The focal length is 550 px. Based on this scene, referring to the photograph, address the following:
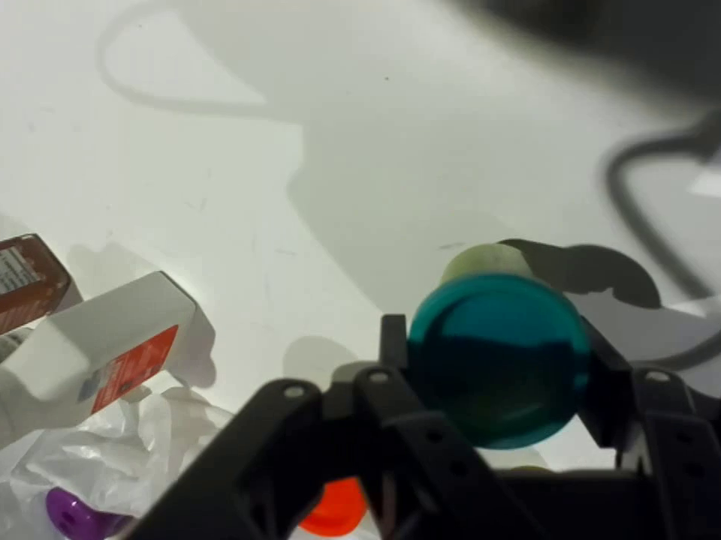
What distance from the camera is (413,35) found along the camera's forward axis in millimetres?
194

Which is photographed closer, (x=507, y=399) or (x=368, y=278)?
(x=507, y=399)

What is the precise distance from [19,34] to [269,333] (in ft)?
0.671

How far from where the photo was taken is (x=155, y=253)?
30.7 cm

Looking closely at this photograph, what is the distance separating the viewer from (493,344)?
148 mm

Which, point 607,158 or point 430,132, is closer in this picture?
point 607,158

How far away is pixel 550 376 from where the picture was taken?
5.70 inches

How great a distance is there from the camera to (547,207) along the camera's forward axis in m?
0.192

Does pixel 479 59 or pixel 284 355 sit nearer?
pixel 479 59

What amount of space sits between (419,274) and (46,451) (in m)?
0.246

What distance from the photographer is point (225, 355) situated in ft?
1.013

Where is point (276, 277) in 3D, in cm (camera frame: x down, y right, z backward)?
(0.3, -4.0, -26.9)

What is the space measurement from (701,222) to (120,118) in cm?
26.1

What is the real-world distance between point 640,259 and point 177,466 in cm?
25.3

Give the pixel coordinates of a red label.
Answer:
(136, 367)

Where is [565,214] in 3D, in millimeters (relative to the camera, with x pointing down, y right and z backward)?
(-19, 71, -189)

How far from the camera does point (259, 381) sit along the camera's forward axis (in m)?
0.303

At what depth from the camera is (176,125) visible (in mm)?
265
